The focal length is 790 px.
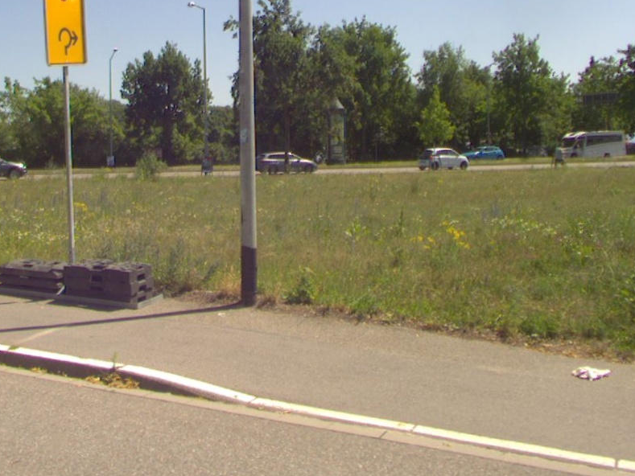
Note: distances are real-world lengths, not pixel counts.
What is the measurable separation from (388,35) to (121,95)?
2636cm

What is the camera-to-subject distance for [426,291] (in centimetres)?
770

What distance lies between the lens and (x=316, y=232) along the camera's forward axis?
44.5 feet

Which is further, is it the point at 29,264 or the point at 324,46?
the point at 324,46

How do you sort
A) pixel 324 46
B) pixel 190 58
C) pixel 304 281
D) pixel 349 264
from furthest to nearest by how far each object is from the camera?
pixel 190 58, pixel 324 46, pixel 349 264, pixel 304 281

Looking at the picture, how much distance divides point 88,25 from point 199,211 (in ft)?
40.9

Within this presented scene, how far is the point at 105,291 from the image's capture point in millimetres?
7351

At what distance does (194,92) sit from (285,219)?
186ft

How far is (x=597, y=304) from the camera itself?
25.4 ft

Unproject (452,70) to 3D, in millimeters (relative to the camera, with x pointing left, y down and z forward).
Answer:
(-13062, -15935, 80262)

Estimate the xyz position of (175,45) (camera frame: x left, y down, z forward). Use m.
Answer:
(12.65, -16.51, 68.58)

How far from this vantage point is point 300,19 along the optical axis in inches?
1865

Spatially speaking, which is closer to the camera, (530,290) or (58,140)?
(530,290)

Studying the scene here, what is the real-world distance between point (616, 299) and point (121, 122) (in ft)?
235

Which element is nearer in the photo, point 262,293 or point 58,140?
point 262,293

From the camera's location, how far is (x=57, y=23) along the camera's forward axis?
23.6 feet

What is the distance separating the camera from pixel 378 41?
246 feet

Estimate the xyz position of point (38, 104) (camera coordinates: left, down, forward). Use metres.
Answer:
(23.66, -10.78, 63.77)

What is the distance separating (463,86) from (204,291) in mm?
75914

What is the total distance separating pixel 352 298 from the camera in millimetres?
7403

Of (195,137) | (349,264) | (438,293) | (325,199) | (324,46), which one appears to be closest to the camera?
(438,293)

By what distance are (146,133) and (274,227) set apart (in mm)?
60167

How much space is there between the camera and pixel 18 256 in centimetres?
901
